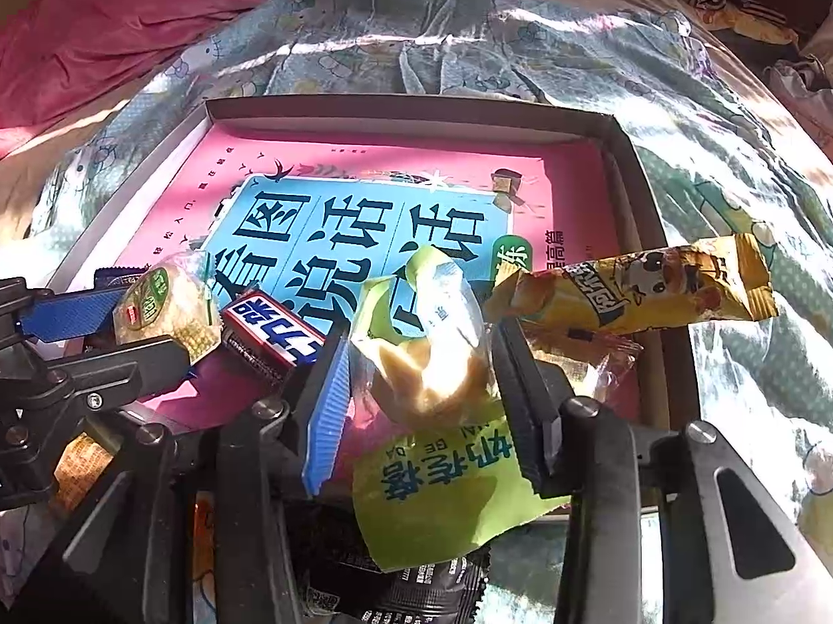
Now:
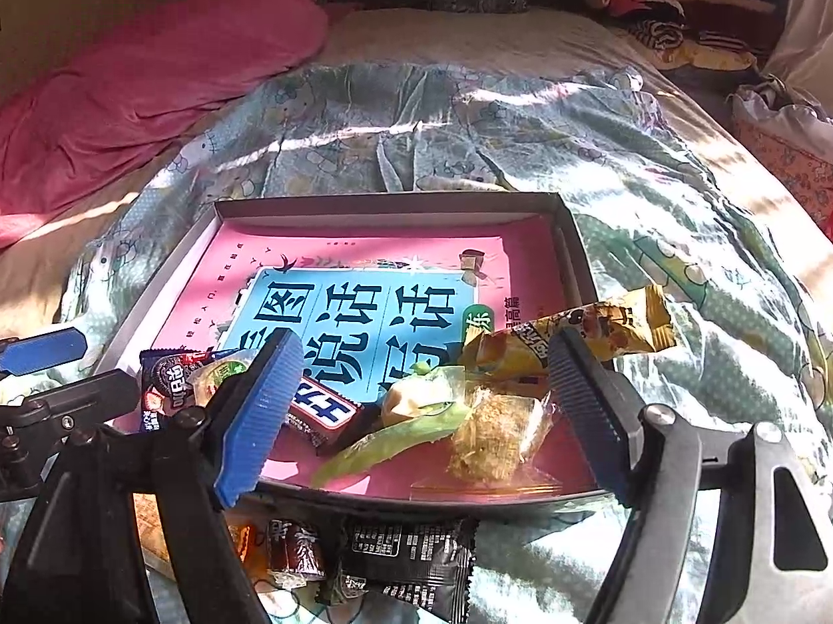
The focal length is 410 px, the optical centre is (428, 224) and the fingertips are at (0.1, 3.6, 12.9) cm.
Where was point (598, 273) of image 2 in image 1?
[659, 214]
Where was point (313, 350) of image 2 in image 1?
[300, 277]
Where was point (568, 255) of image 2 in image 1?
[624, 189]
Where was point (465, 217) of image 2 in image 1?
[500, 131]
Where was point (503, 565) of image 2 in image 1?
[522, 585]
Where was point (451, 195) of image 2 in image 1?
[485, 103]
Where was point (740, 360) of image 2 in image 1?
[807, 344]
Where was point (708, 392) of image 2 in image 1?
[768, 376]
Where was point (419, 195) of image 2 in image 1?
[446, 100]
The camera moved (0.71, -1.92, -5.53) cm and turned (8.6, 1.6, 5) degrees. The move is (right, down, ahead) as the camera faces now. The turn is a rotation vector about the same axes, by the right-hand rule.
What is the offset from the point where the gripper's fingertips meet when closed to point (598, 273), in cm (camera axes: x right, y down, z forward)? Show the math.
Same point in image 1: (659, 214)
Lens distortion: too large to triangulate
Depth by eye: about 28.1 cm
Right of the camera: about 12.5 cm
Down from the camera: about 3.6 cm
From the fingertips = (right, down, depth) - fingertips = (12.5, 3.6, 28.1) - (0.1, 3.6, 12.9) = (12.4, 0.0, 15.2) cm
Would the fingertips close on that exact spot? no
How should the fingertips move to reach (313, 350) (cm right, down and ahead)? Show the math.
Same point in image 1: (300, 277)
Lens distortion: too large to triangulate
Depth by eye: about 24.0 cm
Right of the camera: about -7.1 cm
Down from the camera: about 7.9 cm
From the fingertips = (right, down, depth) - fingertips = (-7.1, 7.9, 24.0) - (0.1, 3.6, 12.9) = (-7.2, 4.3, 11.1) cm
Would the fingertips close on that exact spot? no
